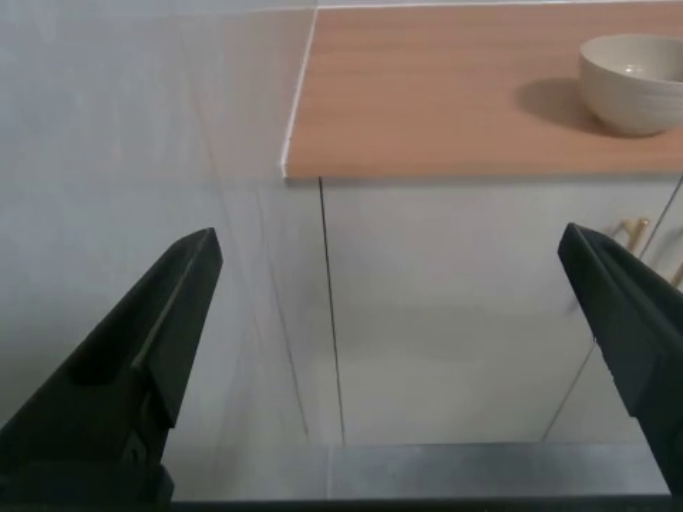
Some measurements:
Q1. Is the spot at <669, 161> or the spot at <547, 74> the nearer one? Answer in a sentence.
A1. Comparing how far the spot at <669, 161> and the spot at <547, 74> are from the camera, the nearer is the spot at <669, 161>.

Q2. I need to know which of the spot at <604, 425> and the spot at <460, 263> is farther from the camera. Answer in a sentence.
A2. Comparing the spot at <604, 425> with the spot at <460, 263>, the object at greater depth is the spot at <604, 425>.

Q3. What depth would a depth sensor at the camera report for the spot at <595, 164>? Answer in a sentence.
A3. From where the picture was taken, the spot at <595, 164> is about 16.6 in away.

Q4. From the camera, how far is the spot at <478, 279>? Answer in a sentence.
A4. The distance between the lens and the spot at <478, 279> is 20.6 in.

